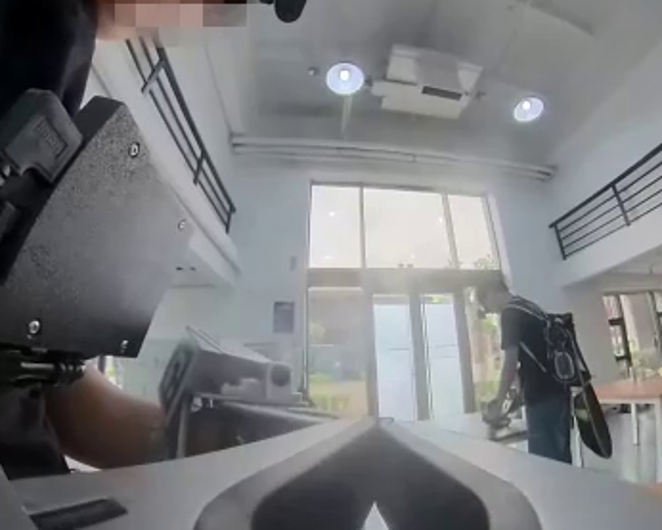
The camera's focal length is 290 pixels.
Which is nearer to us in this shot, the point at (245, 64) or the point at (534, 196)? The nearer one is the point at (245, 64).
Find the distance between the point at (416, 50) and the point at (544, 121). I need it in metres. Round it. approx 4.1 metres
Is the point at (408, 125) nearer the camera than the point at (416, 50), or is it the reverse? I'd say the point at (416, 50).
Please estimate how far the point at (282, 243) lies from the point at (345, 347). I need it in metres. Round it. That's roughly 2.3 metres.
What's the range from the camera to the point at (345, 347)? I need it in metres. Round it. 5.2 metres or so.
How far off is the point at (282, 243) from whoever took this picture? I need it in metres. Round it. About 5.5 metres.
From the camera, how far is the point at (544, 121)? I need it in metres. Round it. The camera is 5.6 metres from the point at (544, 121).
